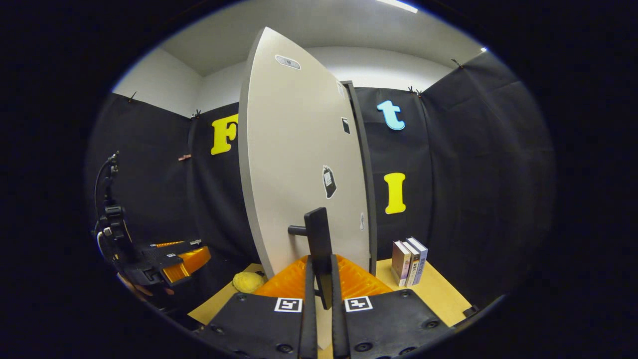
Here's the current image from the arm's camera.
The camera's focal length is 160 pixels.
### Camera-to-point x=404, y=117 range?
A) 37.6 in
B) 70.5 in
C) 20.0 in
A) 37.6 in

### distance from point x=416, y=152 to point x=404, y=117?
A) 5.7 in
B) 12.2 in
B) 12.2 in

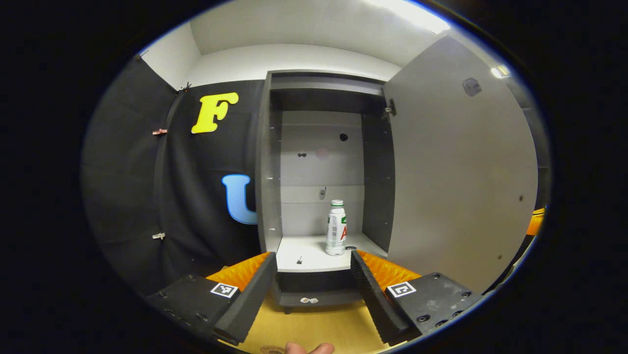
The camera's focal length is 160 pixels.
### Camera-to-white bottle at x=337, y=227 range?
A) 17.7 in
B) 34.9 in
A) 17.7 in

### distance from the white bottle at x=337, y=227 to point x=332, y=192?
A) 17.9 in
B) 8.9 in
B) 8.9 in

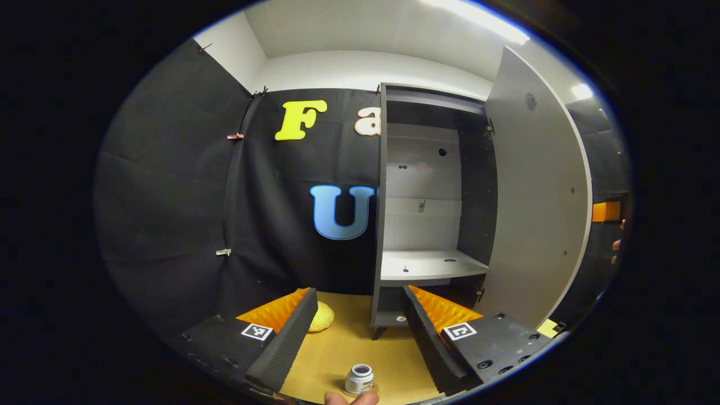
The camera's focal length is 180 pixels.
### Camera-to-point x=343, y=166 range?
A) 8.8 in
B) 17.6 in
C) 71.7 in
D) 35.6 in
D) 35.6 in

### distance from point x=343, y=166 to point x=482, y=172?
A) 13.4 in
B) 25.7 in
B) 25.7 in

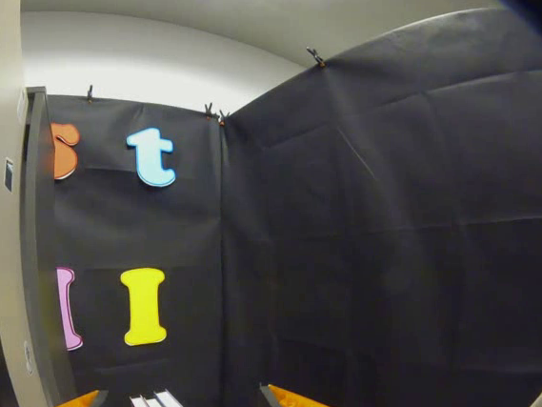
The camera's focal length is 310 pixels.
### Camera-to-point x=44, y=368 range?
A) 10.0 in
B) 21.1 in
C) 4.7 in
A) 10.0 in

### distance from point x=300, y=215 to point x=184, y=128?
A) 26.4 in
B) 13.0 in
A) 26.4 in

